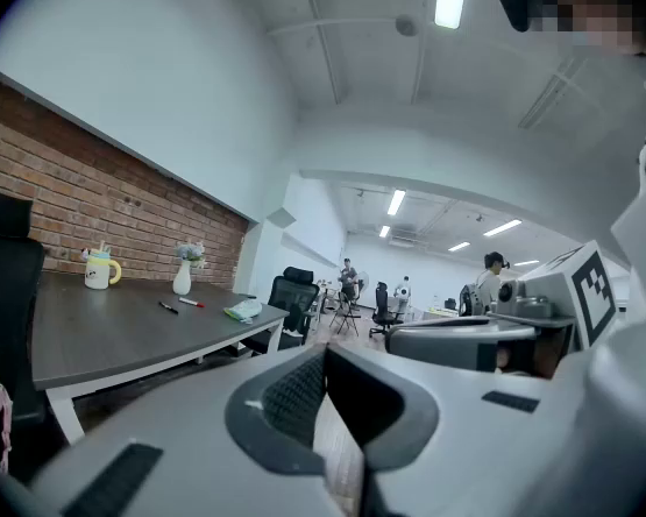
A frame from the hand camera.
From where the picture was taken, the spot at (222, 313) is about 79.9 centimetres away.
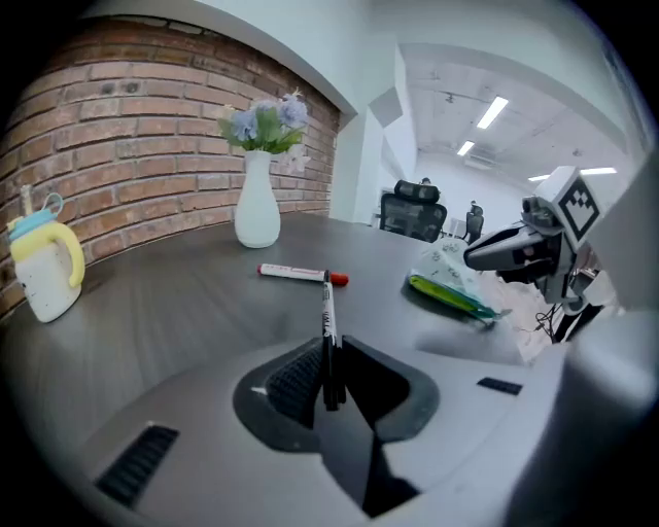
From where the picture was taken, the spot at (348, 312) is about 19.2 centimetres away.
